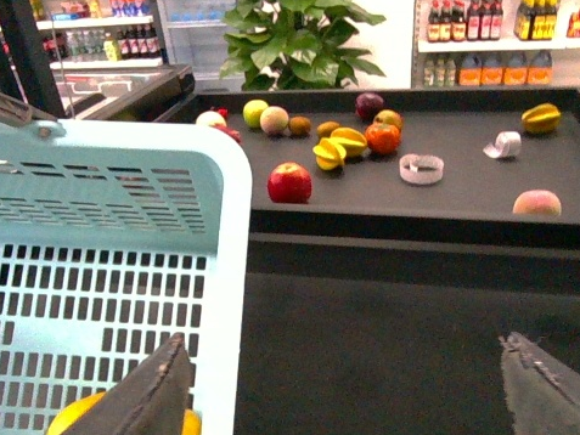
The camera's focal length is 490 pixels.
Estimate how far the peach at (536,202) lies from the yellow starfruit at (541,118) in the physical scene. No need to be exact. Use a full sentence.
The actual distance between the yellow starfruit at (541,118) and the peach at (536,202) is close to 0.48 meters.
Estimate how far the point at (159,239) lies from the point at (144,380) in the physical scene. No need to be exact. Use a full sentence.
The actual distance between the point at (144,380) and the point at (159,239) is close to 0.41 meters.
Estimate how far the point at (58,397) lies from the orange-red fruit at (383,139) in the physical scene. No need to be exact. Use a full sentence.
The actual distance between the orange-red fruit at (383,139) and the point at (58,397) is close to 0.98 meters.
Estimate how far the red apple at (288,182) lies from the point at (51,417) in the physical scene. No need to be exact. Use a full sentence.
The actual distance between the point at (51,417) and the red apple at (288,182) is close to 0.68 meters.
